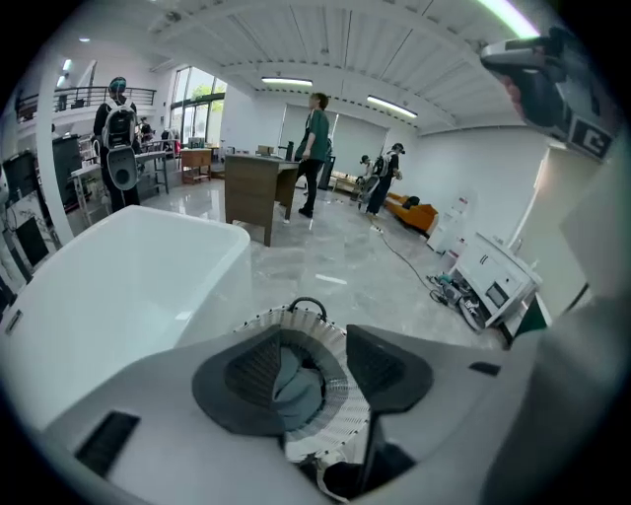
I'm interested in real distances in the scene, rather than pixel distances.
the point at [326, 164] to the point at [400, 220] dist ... 2.743 meters
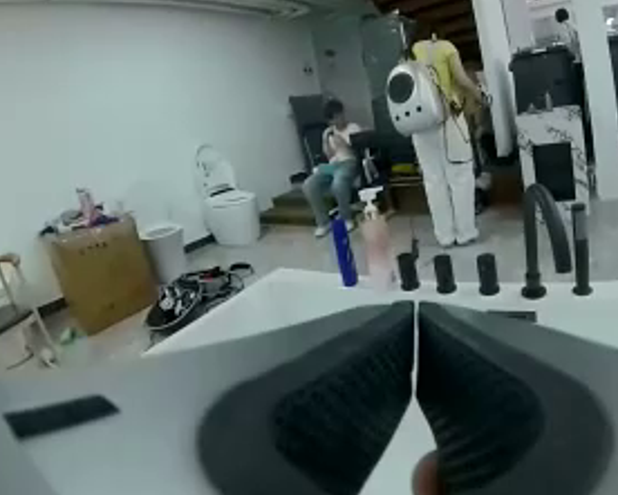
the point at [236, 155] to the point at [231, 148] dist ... 0.094 meters
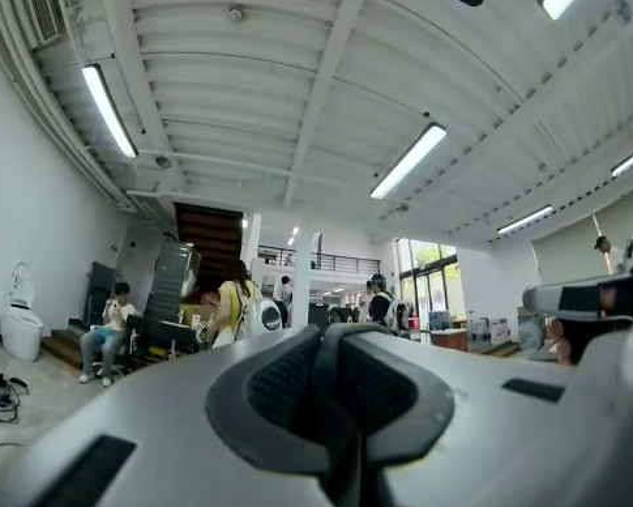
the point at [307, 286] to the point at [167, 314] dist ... 2.101 meters
